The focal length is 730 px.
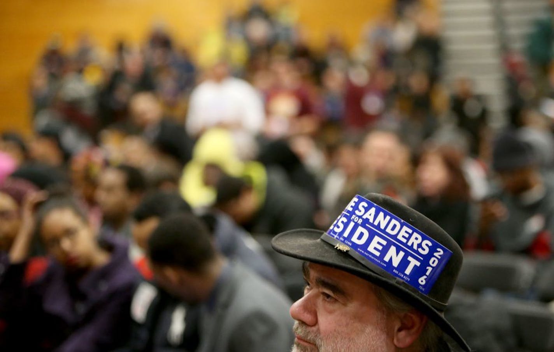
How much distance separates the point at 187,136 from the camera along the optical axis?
7.18m

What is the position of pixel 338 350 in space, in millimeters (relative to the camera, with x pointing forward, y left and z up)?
(1571, -132, -375)

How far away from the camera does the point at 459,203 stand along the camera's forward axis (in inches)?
179

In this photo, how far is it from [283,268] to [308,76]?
9328mm

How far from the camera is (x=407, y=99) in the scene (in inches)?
466

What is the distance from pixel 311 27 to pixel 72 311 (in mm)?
13470

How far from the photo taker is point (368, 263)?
1568 millimetres

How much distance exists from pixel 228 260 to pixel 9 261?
1059 mm

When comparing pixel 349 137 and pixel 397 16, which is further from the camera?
pixel 397 16

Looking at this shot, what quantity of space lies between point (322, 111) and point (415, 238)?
10205 millimetres

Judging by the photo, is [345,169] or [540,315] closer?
[540,315]

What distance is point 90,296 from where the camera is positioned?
10.9ft

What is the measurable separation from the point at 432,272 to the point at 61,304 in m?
2.24

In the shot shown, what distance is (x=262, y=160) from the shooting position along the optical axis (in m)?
6.11

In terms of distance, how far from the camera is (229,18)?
14742mm

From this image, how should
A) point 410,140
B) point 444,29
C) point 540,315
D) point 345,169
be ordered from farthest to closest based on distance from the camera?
point 444,29, point 410,140, point 345,169, point 540,315

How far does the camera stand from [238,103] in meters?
8.58

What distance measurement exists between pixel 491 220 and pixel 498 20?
732 cm

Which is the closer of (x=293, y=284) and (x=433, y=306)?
(x=433, y=306)

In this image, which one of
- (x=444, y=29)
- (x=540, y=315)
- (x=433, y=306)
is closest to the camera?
(x=433, y=306)

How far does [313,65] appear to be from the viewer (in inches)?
520

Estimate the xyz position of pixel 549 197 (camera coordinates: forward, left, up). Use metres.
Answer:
(4.29, -1.59, -0.13)

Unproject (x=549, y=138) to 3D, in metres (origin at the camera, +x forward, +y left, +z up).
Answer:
(7.48, -2.79, 0.39)
